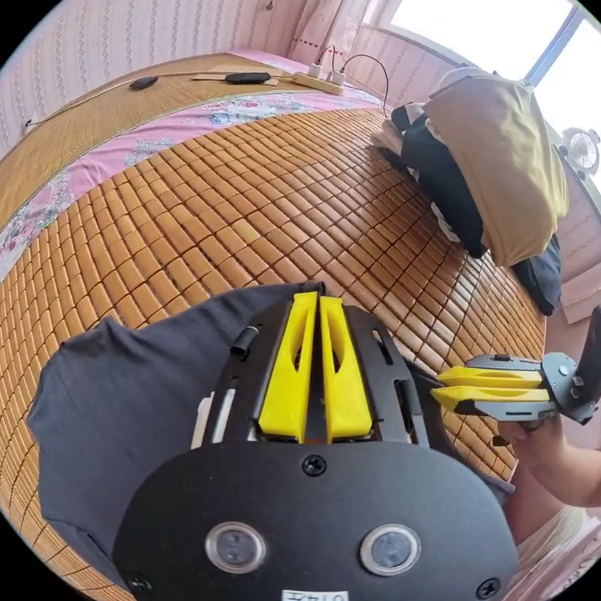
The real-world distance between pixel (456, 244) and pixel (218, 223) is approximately 44 cm.
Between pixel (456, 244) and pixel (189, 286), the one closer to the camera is pixel (189, 286).
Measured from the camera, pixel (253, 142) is 37 cm away.
